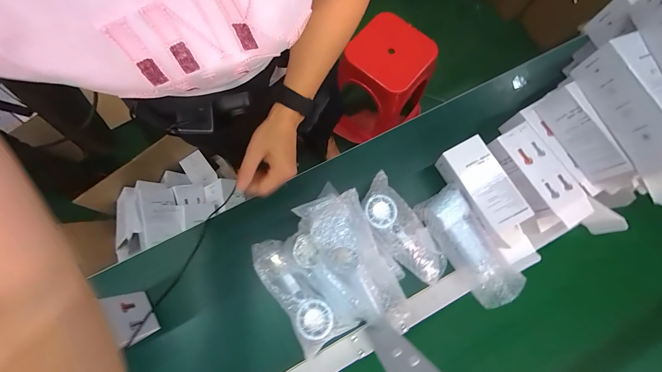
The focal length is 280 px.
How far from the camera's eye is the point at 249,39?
0.224 metres

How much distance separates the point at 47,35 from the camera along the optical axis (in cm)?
16.6

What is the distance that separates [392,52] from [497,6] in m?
0.946

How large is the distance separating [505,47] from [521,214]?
1441 mm

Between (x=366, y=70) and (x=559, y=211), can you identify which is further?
(x=366, y=70)

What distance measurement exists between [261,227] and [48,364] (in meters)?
0.417

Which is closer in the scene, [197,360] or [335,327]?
[335,327]

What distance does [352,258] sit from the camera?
1.387 ft

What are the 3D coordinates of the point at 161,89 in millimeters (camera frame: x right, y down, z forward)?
(-139, -79, 232)

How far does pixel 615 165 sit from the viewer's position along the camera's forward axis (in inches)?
17.69

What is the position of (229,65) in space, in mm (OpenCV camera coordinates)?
(-86, -102, 241)

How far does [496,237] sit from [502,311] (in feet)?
2.991

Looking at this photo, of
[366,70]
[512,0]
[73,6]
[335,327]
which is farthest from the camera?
[512,0]

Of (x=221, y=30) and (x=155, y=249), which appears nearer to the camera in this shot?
(x=221, y=30)

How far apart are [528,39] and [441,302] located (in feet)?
5.071

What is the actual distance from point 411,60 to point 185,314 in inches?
38.79

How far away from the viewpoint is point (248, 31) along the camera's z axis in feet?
0.710

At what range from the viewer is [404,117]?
52.33 inches

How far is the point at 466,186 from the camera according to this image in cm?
48.8

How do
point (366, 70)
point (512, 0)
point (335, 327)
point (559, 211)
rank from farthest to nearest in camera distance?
1. point (512, 0)
2. point (366, 70)
3. point (559, 211)
4. point (335, 327)

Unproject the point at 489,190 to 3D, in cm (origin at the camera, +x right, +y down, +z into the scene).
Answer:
(27.1, 0.8, 48.7)

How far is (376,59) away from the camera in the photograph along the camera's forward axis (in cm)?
101.0

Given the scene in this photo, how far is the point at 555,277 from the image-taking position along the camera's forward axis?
1.046 meters
